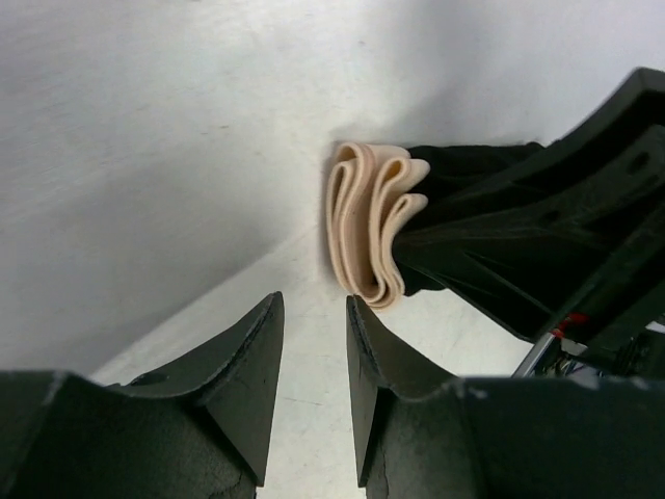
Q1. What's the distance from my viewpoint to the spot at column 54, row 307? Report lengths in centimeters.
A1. The camera is separated from the spot at column 54, row 307 by 12.4 cm.

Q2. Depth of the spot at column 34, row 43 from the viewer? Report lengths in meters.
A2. The spot at column 34, row 43 appears at a camera distance of 0.104 m.

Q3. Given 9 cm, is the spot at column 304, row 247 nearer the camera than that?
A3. Nope

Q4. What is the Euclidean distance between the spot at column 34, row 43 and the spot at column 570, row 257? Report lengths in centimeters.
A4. The spot at column 34, row 43 and the spot at column 570, row 257 sit about 18.6 cm from each other.

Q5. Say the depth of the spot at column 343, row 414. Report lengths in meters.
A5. The spot at column 343, row 414 sits 0.248 m from the camera.

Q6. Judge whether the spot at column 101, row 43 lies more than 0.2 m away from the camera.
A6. Nope

